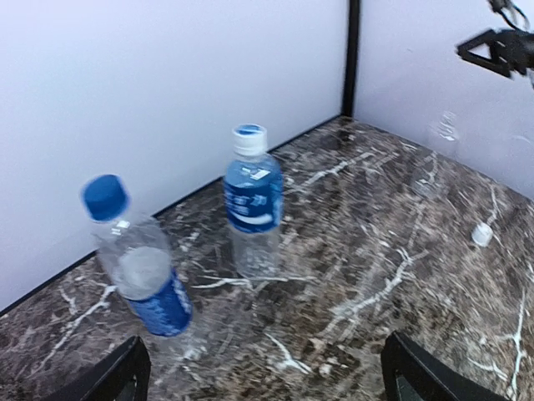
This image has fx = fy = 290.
Q1. Suppose the blue cap near x=104, y=195 stays put and the blue-labelled bottle near x=253, y=179 gets nudged toward it. Seen from the camera, does the blue-labelled bottle near x=253, y=179 slide right or left?
A1. left

Q2. To narrow the gap between the blue-labelled bottle near x=253, y=179 and the blue cap near x=104, y=195 by nudging only the blue cap near x=104, y=195, which side of the blue cap near x=104, y=195 do you touch, left or right, in the camera's view?
A2. left

Q3. Which is less likely to get stuck when fed through a small hole, the blue cap near x=104, y=195 or the blue-labelled bottle near x=253, y=179?
A3. the blue cap

